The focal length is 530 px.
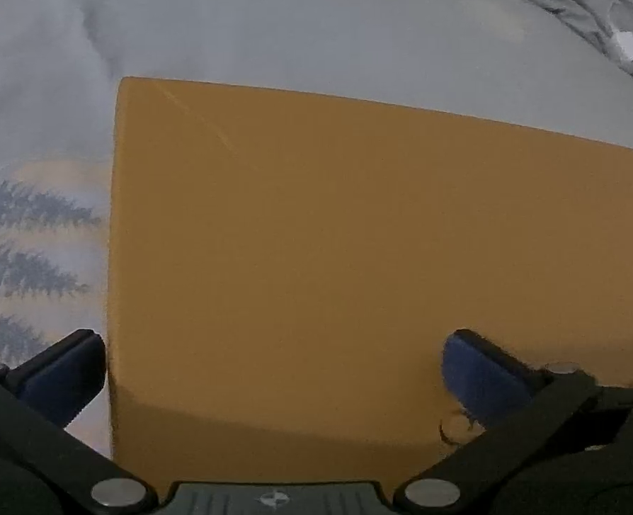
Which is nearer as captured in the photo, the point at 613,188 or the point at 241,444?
the point at 241,444

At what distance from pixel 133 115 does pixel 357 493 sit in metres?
0.135

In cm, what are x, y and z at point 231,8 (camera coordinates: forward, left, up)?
(41.5, 7.2, 21.3)

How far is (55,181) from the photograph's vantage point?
0.861 ft

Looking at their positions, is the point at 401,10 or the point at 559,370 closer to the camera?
the point at 559,370

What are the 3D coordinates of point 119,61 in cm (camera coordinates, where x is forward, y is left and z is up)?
(33.3, 13.7, 13.5)

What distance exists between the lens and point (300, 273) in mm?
146

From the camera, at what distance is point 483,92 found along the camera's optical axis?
1.543ft

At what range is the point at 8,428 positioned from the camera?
6.9 centimetres

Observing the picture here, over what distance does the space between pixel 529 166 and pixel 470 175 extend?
3.7 centimetres

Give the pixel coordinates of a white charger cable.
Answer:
(630,44)

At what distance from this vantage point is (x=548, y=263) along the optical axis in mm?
181

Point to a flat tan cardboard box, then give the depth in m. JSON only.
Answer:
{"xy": [390, 239], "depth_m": 0.162}

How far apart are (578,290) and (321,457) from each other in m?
0.118

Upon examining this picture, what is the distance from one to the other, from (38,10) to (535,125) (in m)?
0.455

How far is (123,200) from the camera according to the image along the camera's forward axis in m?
0.141

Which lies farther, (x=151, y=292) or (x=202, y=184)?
(x=202, y=184)

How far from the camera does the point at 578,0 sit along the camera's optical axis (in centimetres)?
70.4

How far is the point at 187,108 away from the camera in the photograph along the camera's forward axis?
6.49 inches
